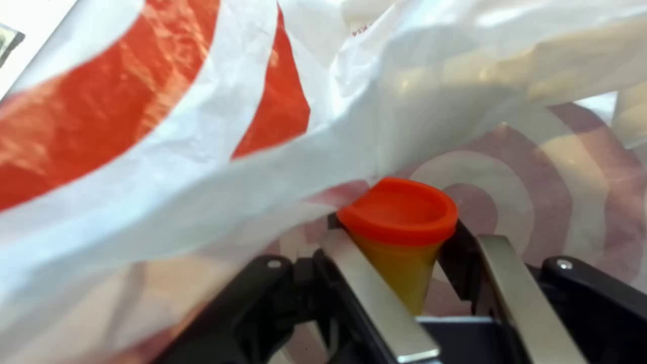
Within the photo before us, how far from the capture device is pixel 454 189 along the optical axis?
0.247 metres

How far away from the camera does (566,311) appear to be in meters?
0.114

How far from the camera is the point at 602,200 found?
226 mm

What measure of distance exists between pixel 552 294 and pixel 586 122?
0.168 m

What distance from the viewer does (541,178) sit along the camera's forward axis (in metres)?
0.235

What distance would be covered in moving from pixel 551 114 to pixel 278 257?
20.9cm

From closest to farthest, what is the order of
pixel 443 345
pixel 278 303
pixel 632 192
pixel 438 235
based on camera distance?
pixel 443 345 < pixel 278 303 < pixel 438 235 < pixel 632 192

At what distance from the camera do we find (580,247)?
227mm

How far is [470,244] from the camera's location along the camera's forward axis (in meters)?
0.139

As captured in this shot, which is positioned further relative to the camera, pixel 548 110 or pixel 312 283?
pixel 548 110

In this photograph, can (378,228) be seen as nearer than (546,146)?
Yes

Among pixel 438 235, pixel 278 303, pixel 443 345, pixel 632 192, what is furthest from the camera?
pixel 632 192

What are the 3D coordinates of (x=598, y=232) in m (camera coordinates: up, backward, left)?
(-0.030, -0.225, -0.166)

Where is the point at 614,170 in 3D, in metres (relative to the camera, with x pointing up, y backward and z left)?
(0.008, -0.226, -0.176)

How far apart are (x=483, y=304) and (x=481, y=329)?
0.128 feet

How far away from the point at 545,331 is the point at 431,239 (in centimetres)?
5.6

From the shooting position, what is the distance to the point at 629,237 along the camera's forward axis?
22.2 cm

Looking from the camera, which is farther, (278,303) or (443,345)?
(278,303)

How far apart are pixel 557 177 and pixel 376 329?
0.206 metres

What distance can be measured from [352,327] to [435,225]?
0.055 metres

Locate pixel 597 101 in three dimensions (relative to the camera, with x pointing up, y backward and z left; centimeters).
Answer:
(5.1, -23.1, -16.9)

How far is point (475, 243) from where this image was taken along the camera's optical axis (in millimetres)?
137

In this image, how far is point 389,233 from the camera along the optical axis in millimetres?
131
